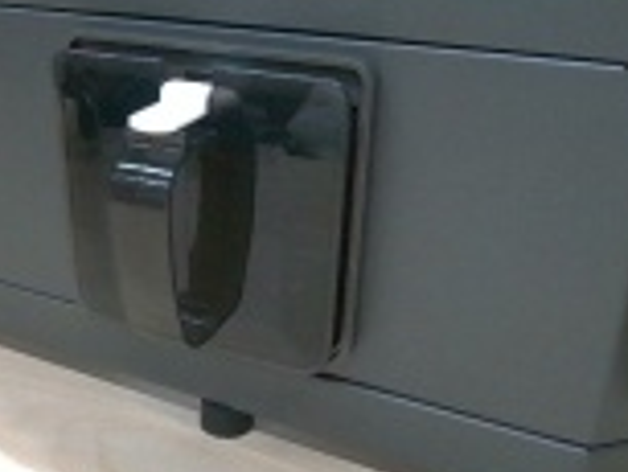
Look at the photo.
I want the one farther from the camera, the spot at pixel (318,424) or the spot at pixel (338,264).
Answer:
The spot at pixel (318,424).
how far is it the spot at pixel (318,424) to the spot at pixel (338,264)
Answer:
5.7 cm.
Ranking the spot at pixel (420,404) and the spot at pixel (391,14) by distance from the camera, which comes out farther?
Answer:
The spot at pixel (420,404).
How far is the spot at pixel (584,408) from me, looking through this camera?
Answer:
21.9 cm.
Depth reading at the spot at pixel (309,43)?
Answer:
20.9 cm.
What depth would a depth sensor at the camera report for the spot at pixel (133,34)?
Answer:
22.6 cm.
